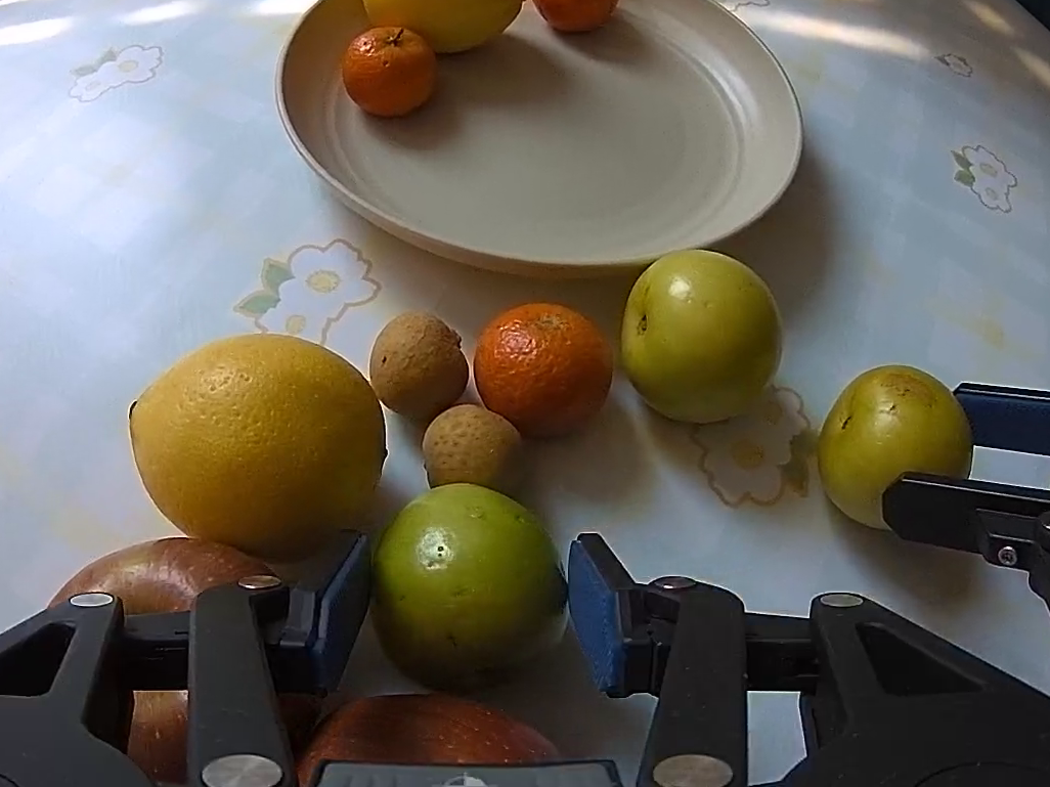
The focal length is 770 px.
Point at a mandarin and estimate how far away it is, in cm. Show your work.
Location: (541, 366)
Endpoints: (473, 370), (613, 370)
Size in pixels = 613 - 473 = 140 px
True size ≈ 3.8 cm
Distance = focal length · true size / size in pixels = 770 · 3.8 / 140 = 20.9 cm
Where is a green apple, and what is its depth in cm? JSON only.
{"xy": [467, 580], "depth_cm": 14.0}
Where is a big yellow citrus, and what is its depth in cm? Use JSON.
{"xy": [256, 444], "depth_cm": 15.7}
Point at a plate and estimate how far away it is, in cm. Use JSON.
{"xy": [686, 186], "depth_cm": 26.7}
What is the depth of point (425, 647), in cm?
14.2
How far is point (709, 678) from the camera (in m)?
0.078
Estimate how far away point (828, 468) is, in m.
0.194
